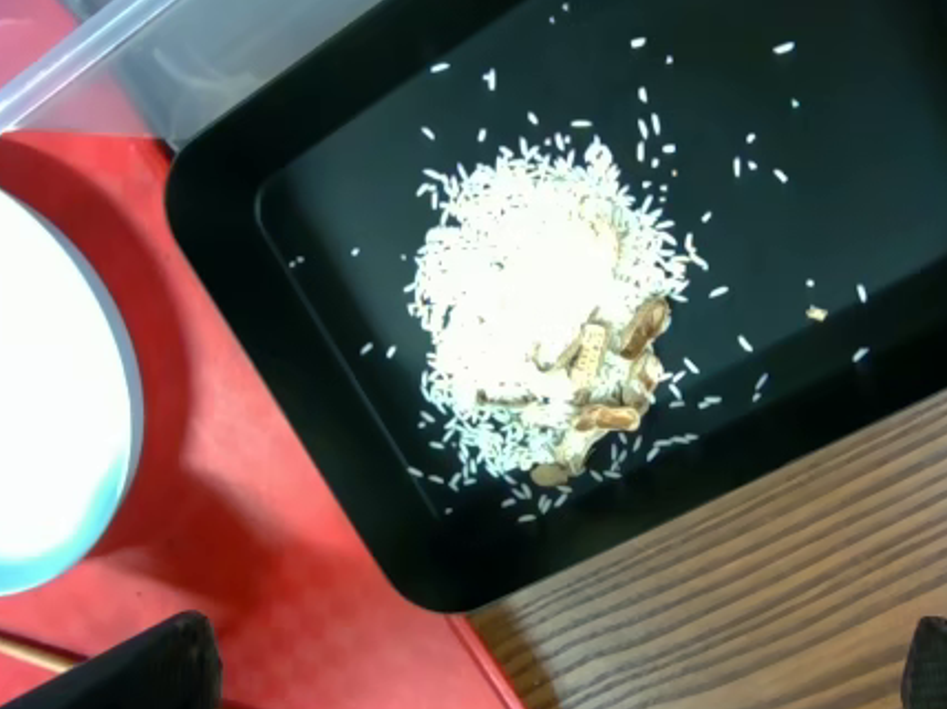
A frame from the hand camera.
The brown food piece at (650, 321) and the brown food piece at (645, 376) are 2.1 cm apart.
